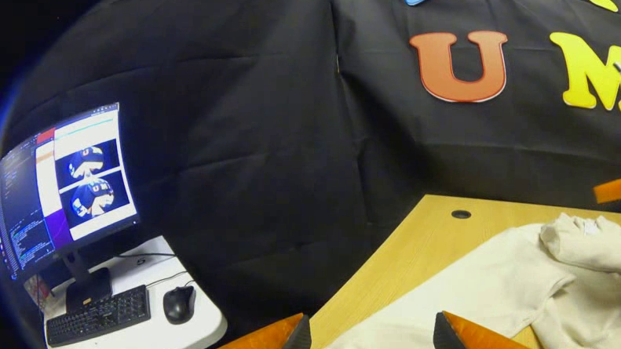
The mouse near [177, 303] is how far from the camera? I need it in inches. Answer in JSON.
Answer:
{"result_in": 12.7}
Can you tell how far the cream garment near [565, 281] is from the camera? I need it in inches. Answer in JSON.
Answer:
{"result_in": 7.0}
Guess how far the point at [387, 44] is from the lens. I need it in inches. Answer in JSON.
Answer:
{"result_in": 28.7}
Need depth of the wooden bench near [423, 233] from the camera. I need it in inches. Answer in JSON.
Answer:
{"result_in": 19.3}
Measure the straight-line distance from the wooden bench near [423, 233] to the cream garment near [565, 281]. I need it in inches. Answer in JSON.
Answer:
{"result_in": 12.9}
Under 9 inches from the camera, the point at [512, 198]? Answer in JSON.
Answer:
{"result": false}
